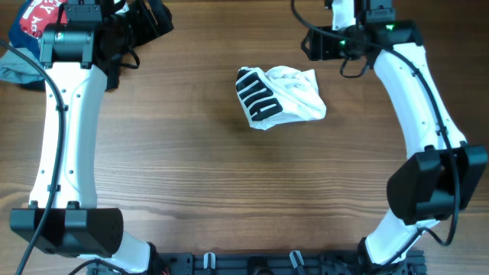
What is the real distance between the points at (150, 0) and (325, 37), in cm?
33.8
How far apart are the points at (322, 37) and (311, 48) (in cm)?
3.5
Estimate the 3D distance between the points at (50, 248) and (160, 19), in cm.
39.8
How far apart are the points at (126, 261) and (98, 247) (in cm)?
16.1
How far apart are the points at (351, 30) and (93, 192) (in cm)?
52.4
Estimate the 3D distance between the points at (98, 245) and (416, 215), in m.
0.425
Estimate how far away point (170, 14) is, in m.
0.666
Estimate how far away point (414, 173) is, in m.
0.447
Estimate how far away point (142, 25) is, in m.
0.598
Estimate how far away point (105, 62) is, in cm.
47.3
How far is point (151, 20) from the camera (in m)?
0.591
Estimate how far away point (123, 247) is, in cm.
56.8
